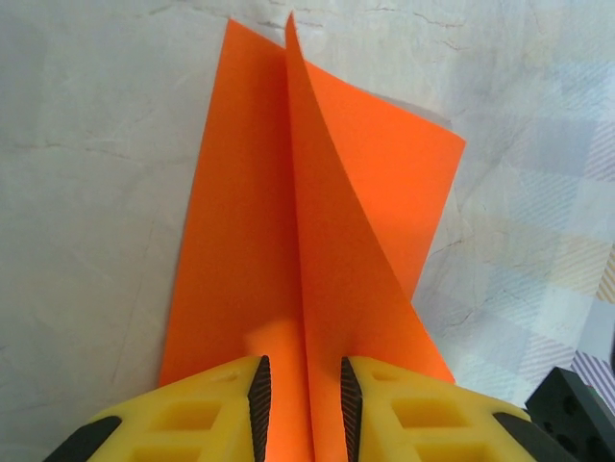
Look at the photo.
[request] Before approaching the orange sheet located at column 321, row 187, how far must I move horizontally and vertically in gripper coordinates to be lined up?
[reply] right: 0.1 in, up: 1.7 in
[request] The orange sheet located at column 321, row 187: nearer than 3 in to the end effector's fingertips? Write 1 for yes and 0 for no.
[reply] 1
